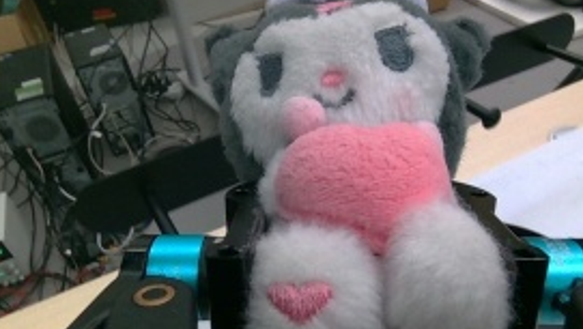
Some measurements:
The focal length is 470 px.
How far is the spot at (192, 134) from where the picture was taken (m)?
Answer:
1.707 meters.
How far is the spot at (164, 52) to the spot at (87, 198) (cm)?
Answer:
214.7 centimeters.
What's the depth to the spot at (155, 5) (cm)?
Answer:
255.0 centimeters.
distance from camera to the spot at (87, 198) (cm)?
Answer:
17.0 centimeters.
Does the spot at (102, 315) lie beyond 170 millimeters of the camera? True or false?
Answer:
False.
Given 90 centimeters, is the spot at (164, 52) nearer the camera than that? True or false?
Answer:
False.
